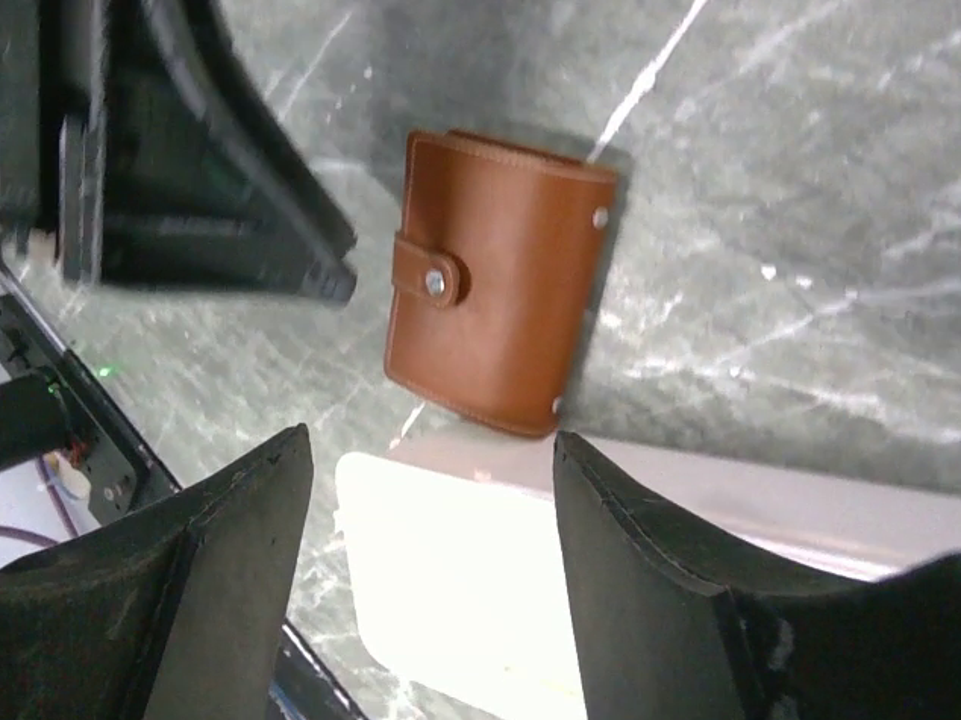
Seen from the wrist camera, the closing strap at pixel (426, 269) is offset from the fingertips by 0.5 centimetres to the left.
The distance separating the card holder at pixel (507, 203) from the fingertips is 10.9 centimetres.
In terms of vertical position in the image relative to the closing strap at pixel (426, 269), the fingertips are further down.
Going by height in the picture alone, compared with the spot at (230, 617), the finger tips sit higher.
